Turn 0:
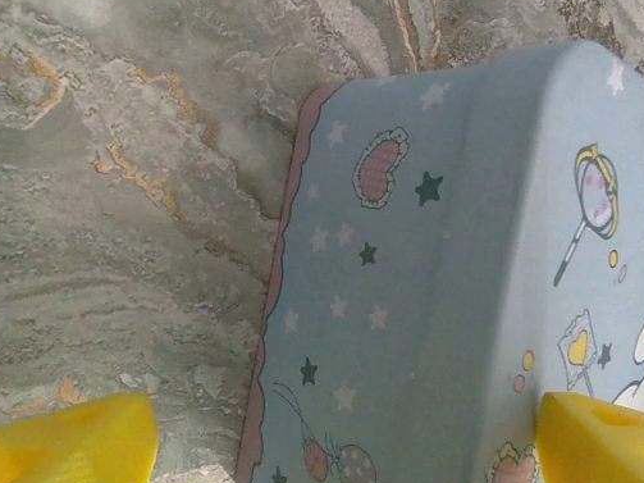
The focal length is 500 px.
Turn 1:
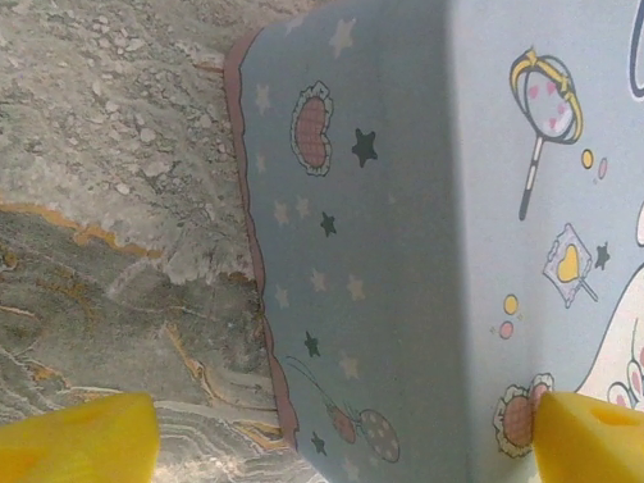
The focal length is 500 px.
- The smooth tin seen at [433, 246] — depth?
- 7.9 cm
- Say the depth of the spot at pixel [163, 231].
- 12.1 cm
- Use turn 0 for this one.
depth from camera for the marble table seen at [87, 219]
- 11.0 cm
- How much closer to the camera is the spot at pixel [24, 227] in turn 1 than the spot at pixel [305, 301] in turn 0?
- 2.4 cm
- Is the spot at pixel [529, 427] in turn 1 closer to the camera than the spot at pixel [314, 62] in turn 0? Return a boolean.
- true
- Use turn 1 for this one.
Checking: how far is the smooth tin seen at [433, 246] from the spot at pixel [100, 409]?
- 6.1 cm
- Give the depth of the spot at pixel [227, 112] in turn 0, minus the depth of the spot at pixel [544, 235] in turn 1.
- 3.7 cm
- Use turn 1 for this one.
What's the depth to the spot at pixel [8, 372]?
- 10.6 cm
